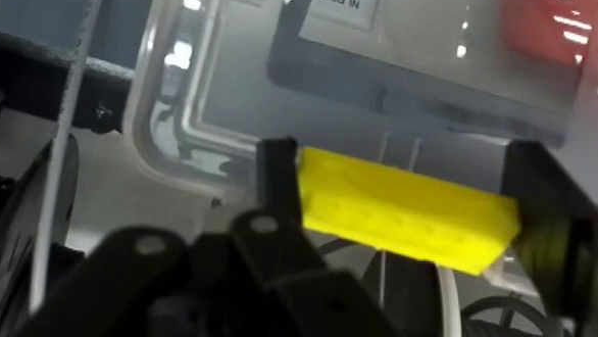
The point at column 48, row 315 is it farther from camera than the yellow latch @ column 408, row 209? No
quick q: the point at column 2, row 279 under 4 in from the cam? No
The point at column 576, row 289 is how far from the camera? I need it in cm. 13.7 cm
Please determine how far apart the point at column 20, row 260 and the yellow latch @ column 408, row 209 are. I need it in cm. 17.4 cm
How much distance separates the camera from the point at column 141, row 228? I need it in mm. 119 mm
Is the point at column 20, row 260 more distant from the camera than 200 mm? Yes
